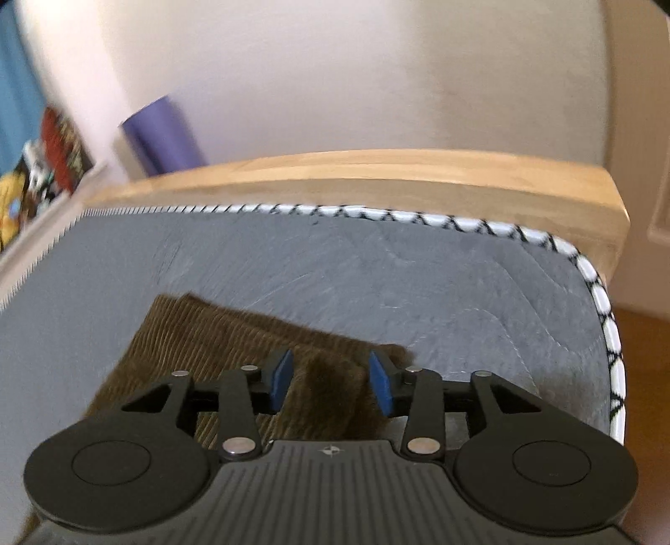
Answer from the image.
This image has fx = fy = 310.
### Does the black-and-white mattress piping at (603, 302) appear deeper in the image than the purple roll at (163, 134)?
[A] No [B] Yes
[A] No

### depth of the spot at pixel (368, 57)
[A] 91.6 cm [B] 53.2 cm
[B] 53.2 cm

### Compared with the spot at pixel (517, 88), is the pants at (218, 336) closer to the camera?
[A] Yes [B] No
[A] Yes

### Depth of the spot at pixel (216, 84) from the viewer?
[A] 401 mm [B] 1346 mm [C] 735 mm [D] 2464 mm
[C] 735 mm

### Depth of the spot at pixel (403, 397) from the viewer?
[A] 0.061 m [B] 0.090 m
[B] 0.090 m

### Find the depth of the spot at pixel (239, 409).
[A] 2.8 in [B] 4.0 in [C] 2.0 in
[A] 2.8 in

